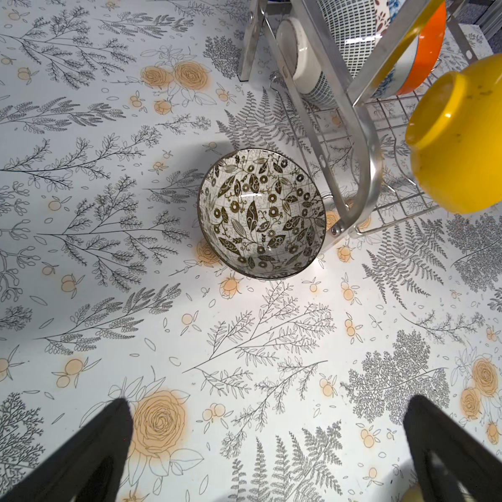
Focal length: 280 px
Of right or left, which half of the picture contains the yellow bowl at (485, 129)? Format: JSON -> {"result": "right"}
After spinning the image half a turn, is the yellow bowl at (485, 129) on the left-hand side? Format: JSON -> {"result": "yes"}
